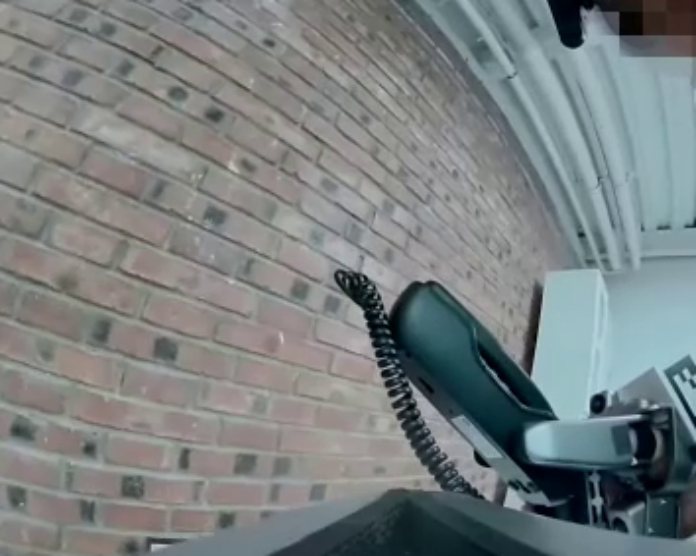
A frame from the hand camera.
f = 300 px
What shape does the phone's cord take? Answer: The cord is wound into a springy spiral coil.
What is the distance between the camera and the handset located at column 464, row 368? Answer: 0.158 meters
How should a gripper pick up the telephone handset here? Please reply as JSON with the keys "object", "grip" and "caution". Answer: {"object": "telephone handset", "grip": "hold it firmly around the middle of the handle", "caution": "lift gently and avoid snagging or overstretching the cord"}
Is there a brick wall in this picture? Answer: Yes, there is.
